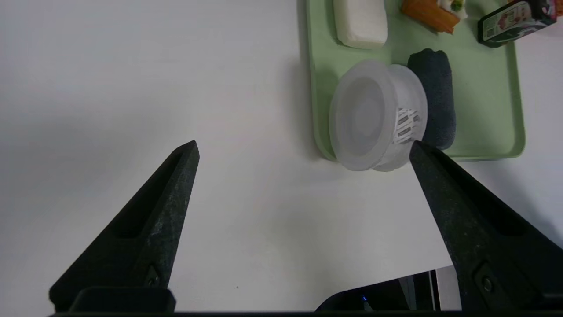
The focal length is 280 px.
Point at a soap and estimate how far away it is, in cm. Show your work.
Location: (360, 18)
Opposite edges: (335, 24), (386, 24)
Apparent size = 386 - 335 = 51 px
Actual size: about 6.1 cm
Distance from the camera = focal length * actual size / apparent size = 280 * 6.1 / 51 = 33.5 cm
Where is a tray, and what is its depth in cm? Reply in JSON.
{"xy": [489, 134], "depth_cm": 42.5}
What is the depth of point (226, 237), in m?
0.276
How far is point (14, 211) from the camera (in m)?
0.219
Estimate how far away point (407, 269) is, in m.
0.355
